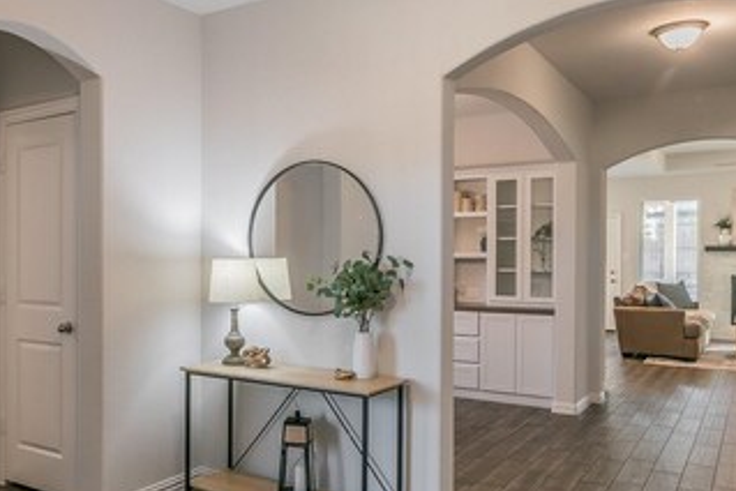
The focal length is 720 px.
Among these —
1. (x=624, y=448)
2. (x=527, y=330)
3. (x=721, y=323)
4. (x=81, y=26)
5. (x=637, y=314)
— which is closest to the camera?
(x=81, y=26)

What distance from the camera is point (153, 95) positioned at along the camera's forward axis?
366 cm

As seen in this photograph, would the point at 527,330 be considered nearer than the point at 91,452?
No

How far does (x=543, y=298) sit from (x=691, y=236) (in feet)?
22.5

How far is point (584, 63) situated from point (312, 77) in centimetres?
282

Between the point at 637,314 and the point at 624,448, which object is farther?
the point at 637,314

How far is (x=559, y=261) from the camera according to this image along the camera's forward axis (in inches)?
259

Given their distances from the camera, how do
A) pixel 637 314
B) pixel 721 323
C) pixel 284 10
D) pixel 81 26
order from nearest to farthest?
pixel 81 26 < pixel 284 10 < pixel 637 314 < pixel 721 323

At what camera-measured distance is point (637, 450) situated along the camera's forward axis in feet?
17.4

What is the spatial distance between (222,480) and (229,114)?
6.48 feet

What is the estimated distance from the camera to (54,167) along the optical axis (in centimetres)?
362

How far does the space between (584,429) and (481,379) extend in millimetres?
1220

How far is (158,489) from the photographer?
3.64 m

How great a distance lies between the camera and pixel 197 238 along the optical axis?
3933 millimetres

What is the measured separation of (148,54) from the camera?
12.0 feet

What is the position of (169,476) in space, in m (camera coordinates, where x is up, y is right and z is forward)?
(-1.26, -1.08, 3.73)

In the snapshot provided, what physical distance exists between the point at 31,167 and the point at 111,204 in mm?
710

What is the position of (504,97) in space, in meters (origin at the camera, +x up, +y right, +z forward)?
(0.97, 0.85, 5.03)

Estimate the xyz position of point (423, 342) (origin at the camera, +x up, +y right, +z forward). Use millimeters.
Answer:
(-452, 234, 3415)

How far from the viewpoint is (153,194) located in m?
3.64

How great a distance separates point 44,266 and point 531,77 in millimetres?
3543

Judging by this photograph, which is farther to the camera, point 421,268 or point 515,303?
point 515,303

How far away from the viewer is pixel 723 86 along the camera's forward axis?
6.71 metres
